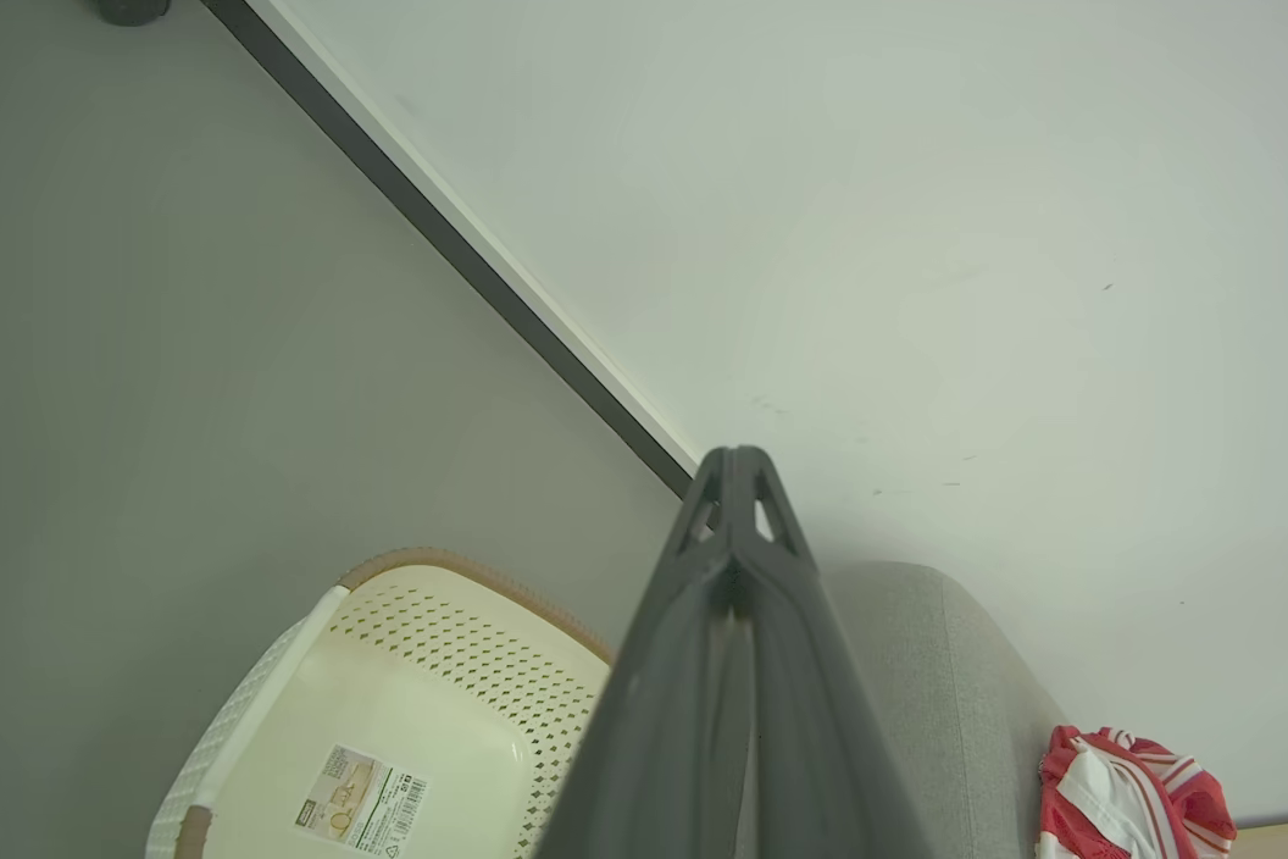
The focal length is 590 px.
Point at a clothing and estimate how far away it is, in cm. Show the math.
Pixel: (1127, 793)
Edge pixels: (1041, 791), (1222, 791)
Apparent size = 1222 − 1041 = 181 px
Physical size ≈ 15.6 cm
Depth = focal length × physical size / apparent size = 590 × 15.6 / 181 = 50.9 cm
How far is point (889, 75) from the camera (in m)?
0.494
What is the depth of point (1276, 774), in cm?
107.9
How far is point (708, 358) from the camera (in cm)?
70.0
